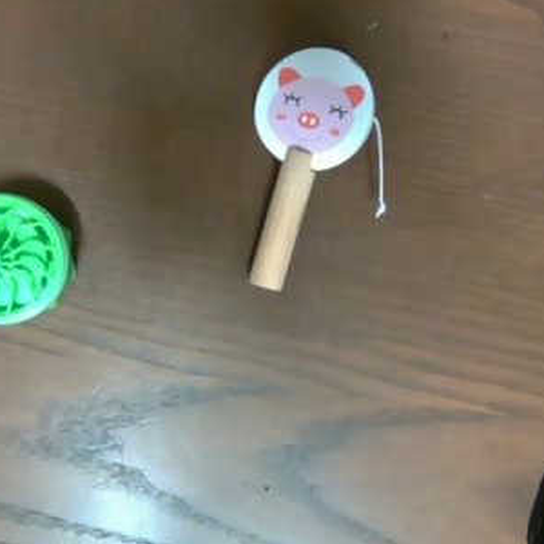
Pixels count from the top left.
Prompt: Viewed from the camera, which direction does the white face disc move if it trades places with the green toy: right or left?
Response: left

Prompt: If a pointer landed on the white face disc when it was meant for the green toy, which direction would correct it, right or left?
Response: left

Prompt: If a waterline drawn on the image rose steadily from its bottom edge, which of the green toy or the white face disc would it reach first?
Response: the green toy

